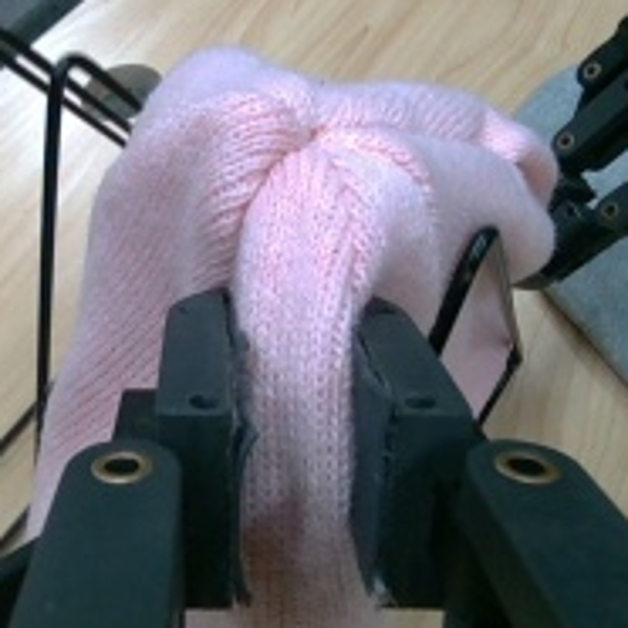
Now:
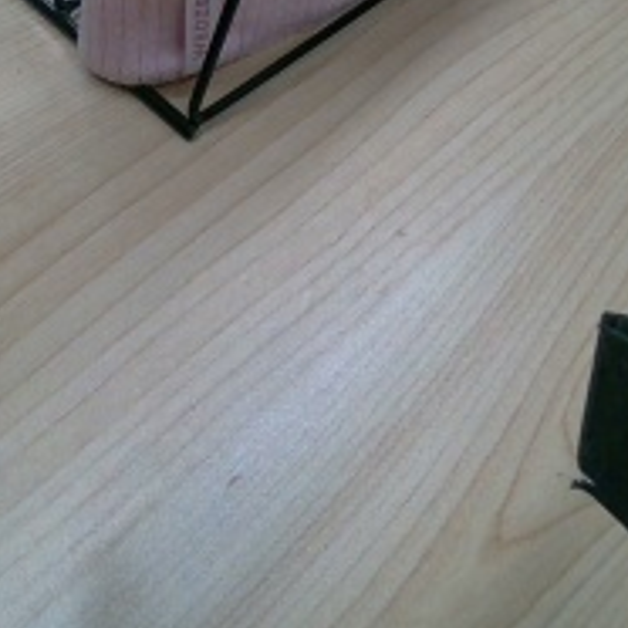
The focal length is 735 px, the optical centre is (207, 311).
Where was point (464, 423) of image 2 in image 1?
out of view
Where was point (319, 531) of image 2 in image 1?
out of view
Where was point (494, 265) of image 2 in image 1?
out of view
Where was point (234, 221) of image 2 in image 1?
out of view
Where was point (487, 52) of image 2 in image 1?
hidden
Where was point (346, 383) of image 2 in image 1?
out of view
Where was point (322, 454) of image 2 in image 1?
out of view
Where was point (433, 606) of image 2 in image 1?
out of view
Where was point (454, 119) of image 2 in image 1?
out of view
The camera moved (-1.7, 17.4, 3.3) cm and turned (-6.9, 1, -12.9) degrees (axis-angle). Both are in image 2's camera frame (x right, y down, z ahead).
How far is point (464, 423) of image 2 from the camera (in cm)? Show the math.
Match in image 1: out of view, so can't triangulate
Depth ≈ 17.0 cm
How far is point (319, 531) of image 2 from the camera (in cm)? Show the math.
Match in image 1: out of view, so can't triangulate
Depth ≈ 15.9 cm
